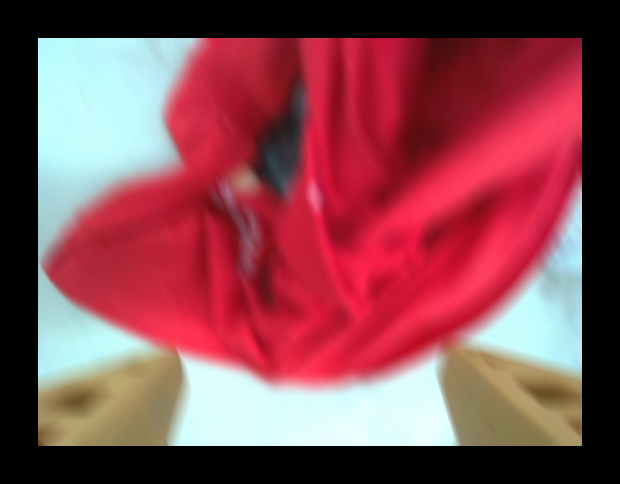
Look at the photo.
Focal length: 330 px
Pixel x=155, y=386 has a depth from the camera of 0.079m.
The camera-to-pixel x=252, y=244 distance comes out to 0.217m.
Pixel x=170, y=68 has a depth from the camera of 0.277m.
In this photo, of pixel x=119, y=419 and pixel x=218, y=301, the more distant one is pixel x=218, y=301.
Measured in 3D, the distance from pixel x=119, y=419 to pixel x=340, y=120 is 0.126m.
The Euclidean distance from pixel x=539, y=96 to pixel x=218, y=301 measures 0.180m.
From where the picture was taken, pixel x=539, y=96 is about 0.108m away.
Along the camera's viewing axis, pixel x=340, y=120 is 0.141m out.
